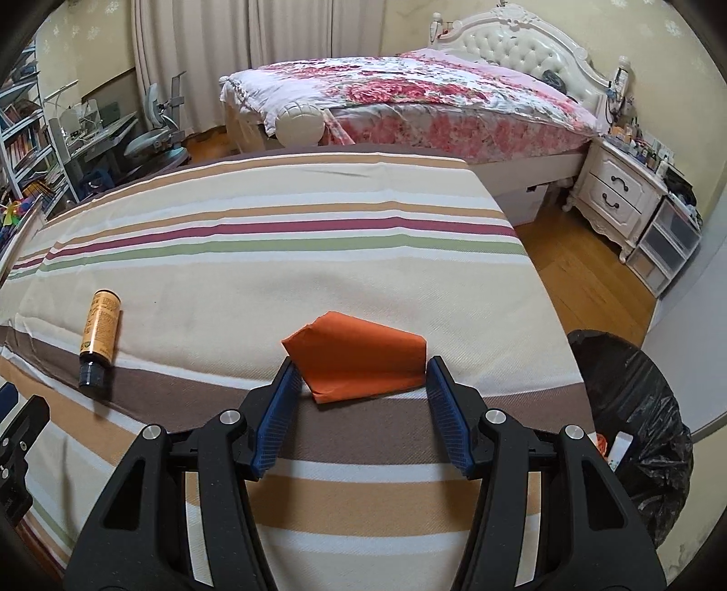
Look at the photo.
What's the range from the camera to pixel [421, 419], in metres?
0.109
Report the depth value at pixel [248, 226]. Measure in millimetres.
191
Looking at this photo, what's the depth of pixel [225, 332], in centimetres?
13.5
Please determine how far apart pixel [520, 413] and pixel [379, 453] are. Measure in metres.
0.068
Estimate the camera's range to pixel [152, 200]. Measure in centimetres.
23.3
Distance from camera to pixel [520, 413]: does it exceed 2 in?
Yes
